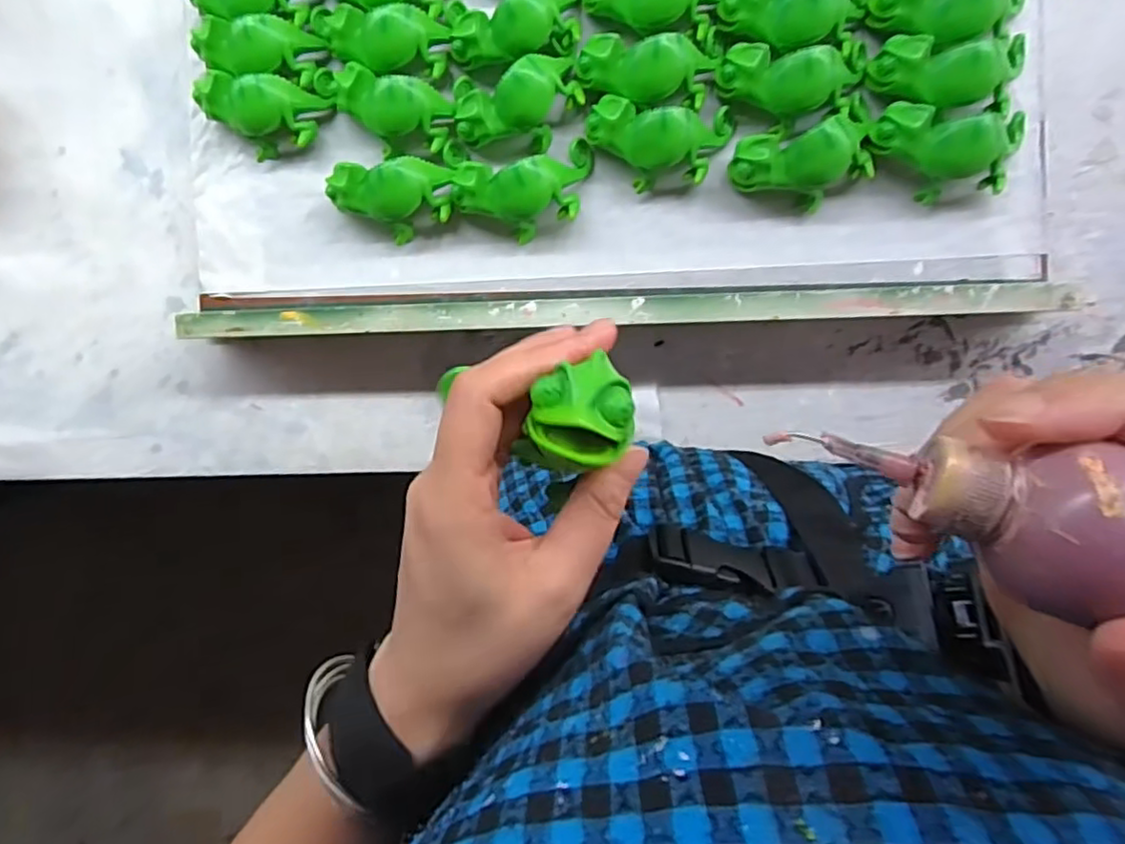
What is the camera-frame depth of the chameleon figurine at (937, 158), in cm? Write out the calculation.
Opposite edges: (869, 133), (1020, 145)
Real size across the view ≈ 9.8 cm
Apparent size = √((1020 − 869)² + (145 − 133)²) = 151 px
Focal length ≈ 660 px
Distance = focal length × real size / apparent size = 660 × 9.8 / 151 = 42.8 cm
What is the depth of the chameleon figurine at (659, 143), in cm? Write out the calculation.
Opposite edges: (584, 125), (729, 140)
Real size across the view ≈ 9.7 cm
Apparent size = √((729 − 584)² + (140 − 125)²) = 146 px
Distance = focal length × real size / apparent size = 660 × 9.7 / 146 = 43.8 cm
